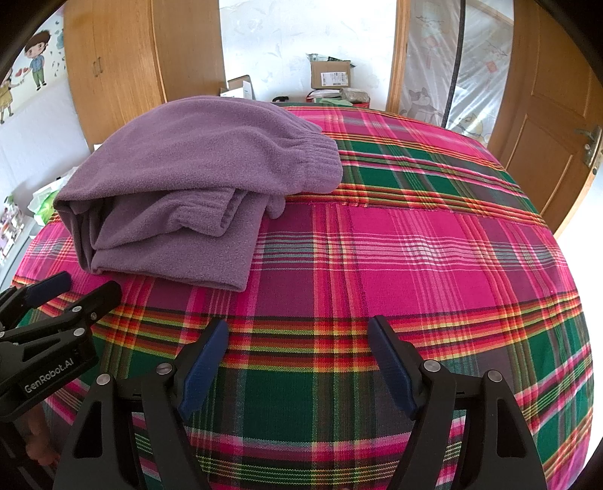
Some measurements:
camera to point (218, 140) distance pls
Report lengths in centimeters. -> 13.3 centimeters.
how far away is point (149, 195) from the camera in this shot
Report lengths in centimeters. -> 11.8 centimeters.
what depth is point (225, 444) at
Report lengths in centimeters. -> 8.2 centimeters.
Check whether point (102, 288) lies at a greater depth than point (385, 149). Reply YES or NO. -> NO.
